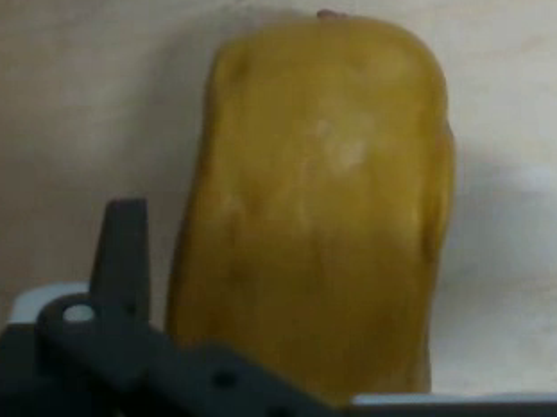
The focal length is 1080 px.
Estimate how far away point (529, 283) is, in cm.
23.9
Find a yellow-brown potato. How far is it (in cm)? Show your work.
Pixel: (323, 195)
Endpoints: (192, 190), (446, 222)
Span in the image = √((446 − 192)² + (222 − 190)²) = 256 px
Physical span ≈ 4.9 cm
Distance from the camera = focal length × physical span ÷ span in the image = 1080 × 4.9 ÷ 256 = 20.7 cm
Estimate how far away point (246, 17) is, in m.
0.25
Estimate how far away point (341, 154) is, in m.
0.20
